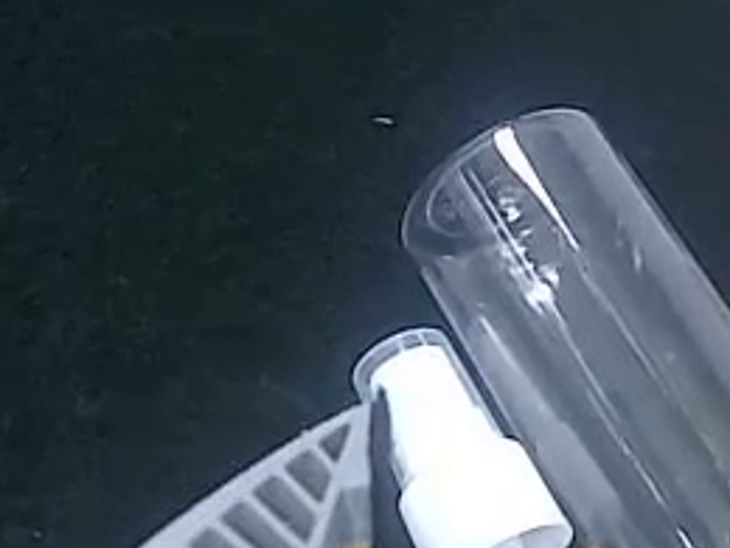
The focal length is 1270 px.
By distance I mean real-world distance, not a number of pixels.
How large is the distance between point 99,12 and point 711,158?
5.25 inches

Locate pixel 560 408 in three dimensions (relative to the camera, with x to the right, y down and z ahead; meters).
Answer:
(0.031, 0.021, 0.199)

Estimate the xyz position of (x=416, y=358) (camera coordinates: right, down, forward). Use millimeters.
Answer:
(8, 14, 207)

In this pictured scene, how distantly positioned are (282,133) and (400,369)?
6.1cm

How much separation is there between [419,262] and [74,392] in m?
0.06

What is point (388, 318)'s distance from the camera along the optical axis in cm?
22.8

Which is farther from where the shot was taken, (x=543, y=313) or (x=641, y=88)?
(x=641, y=88)

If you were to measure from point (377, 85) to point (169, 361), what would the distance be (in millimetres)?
81

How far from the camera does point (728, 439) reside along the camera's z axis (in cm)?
19.0

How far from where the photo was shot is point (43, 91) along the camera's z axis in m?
0.23

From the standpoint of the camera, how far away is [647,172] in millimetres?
271

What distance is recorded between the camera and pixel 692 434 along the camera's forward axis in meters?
0.19

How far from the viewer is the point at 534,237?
0.21m

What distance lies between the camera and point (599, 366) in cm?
19.8

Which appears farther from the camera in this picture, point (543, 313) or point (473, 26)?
point (473, 26)

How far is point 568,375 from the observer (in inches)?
7.86

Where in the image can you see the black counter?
(4,26)
